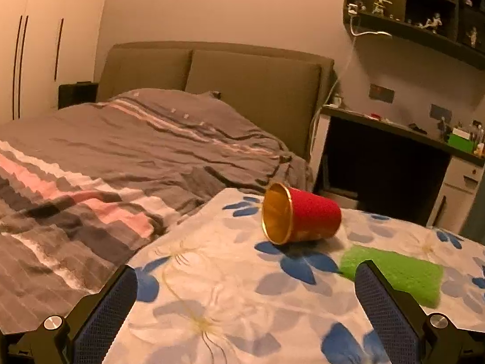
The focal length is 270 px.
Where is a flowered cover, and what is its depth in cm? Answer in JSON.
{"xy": [231, 352], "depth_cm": 17.0}
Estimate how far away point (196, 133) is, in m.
1.342
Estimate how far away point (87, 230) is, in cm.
45.9
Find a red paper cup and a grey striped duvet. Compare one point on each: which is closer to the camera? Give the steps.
Red paper cup: at (301, 217), depth ≈ 29.1 cm
Grey striped duvet: at (51, 185), depth ≈ 58.8 cm
Comparison: 29.1 < 58.8
Closer to the camera: red paper cup
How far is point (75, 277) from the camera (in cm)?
35.3
